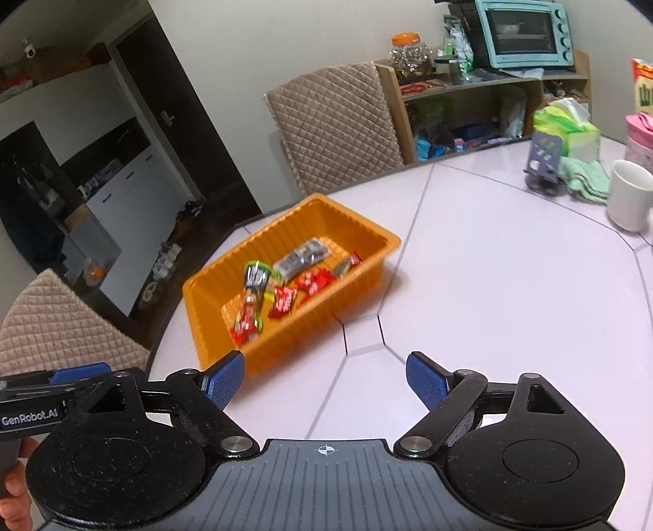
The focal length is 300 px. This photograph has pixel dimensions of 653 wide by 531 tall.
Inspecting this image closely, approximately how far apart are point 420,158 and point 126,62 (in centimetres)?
303.1

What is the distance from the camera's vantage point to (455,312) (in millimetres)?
335

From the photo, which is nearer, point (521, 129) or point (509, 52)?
point (509, 52)

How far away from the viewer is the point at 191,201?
9.623 feet

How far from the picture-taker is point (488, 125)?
1098 mm

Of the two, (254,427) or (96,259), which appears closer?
(254,427)

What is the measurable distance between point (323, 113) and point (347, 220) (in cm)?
80.3

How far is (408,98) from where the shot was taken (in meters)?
0.836

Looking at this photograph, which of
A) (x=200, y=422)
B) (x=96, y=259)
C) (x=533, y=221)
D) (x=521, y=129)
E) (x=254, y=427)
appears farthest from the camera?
(x=96, y=259)

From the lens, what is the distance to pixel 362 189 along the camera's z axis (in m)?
0.594

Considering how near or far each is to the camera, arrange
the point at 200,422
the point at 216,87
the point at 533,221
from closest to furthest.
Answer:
the point at 200,422
the point at 533,221
the point at 216,87

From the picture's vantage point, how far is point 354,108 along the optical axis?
39.51 inches

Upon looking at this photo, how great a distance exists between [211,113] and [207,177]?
194.0 centimetres

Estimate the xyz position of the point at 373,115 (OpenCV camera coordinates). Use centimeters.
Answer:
(17.3, -62.3, 101.6)

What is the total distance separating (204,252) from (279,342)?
213.9 centimetres

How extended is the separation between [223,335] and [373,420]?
0.803 ft

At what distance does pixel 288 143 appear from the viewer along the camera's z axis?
108.4 centimetres

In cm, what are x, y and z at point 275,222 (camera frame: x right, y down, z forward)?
(-8.4, -9.6, 48.3)

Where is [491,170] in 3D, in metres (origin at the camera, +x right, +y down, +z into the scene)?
(0.318, -0.216, 0.499)

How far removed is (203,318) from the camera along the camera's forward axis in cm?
40.5

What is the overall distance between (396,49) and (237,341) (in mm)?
1179

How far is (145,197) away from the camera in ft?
7.544

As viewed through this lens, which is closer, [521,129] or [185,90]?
[521,129]
